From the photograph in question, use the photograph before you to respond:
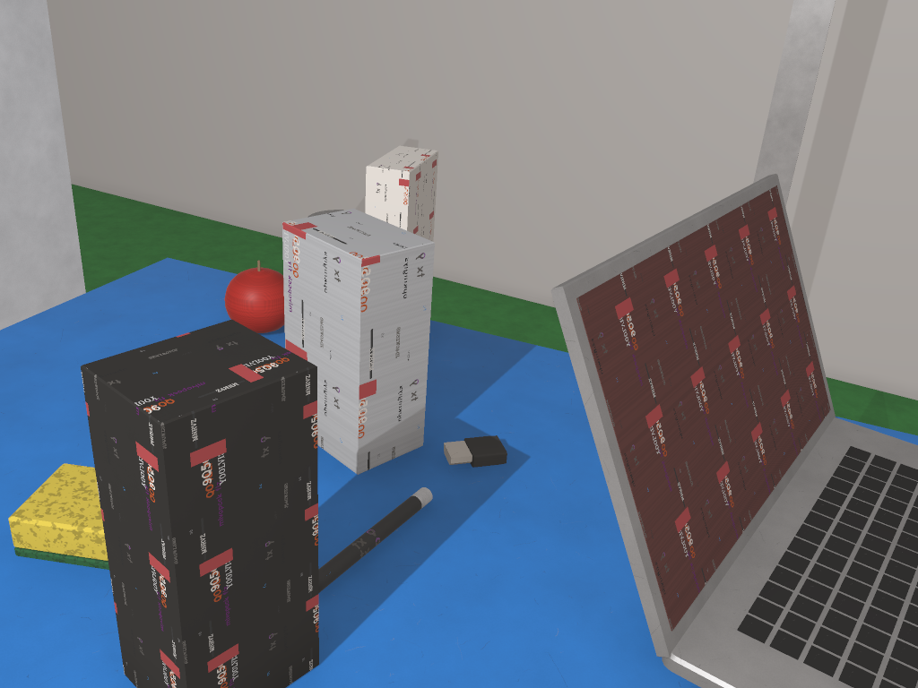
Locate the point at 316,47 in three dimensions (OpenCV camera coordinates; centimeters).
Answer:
(-55.7, -116.1, 333.4)

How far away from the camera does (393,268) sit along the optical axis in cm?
57.7

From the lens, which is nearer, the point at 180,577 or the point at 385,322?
the point at 180,577

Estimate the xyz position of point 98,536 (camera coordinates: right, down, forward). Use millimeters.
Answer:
(-216, 115, 509)

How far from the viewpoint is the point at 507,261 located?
3.283m

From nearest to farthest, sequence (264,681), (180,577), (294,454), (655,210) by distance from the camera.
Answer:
(180,577) → (294,454) → (264,681) → (655,210)

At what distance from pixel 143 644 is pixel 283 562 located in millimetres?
80

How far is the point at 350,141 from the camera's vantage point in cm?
341.8

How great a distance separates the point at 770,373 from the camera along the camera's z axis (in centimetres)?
63.3

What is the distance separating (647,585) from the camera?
0.466 metres

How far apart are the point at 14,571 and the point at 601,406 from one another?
365 mm

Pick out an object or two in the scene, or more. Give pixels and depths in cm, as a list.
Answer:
- plug (476, 451): 64.6 cm

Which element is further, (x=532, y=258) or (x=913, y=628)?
(x=532, y=258)

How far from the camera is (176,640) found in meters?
0.385

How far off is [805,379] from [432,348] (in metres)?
0.337

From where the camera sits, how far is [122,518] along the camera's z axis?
0.387 metres

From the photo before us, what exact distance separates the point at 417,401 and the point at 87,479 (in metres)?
0.233

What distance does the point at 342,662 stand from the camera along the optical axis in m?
0.468
